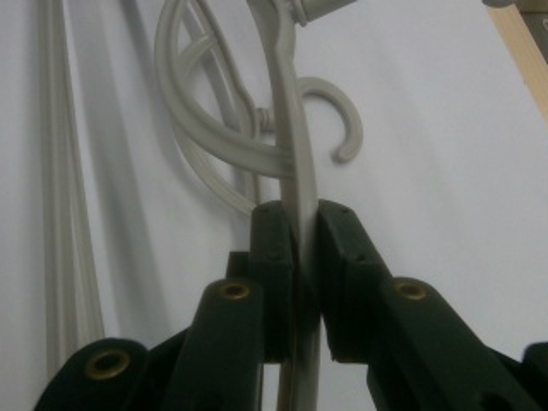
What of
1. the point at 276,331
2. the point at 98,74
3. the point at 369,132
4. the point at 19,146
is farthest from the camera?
the point at 369,132

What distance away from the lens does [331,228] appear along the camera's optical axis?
87 mm

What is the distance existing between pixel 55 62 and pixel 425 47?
0.928 ft

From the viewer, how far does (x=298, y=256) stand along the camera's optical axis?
93mm

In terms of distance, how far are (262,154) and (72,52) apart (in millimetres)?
174

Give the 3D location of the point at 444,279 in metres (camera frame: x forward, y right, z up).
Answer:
(0.252, 0.114, -0.050)

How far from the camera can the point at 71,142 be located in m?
0.19

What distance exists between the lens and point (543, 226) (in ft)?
1.00

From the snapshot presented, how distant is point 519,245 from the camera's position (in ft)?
0.95

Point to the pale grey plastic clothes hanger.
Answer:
(298, 184)

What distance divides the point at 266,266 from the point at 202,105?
0.566 ft

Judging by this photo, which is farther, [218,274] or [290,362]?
[218,274]

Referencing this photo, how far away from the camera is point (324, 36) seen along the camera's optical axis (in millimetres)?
280

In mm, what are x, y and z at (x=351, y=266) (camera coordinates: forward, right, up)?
(74, 15, -12)

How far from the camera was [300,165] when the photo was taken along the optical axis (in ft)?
0.32

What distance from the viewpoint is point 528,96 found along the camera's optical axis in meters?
0.35

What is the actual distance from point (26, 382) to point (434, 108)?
12.40 inches

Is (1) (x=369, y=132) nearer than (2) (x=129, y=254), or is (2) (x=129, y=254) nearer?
(2) (x=129, y=254)
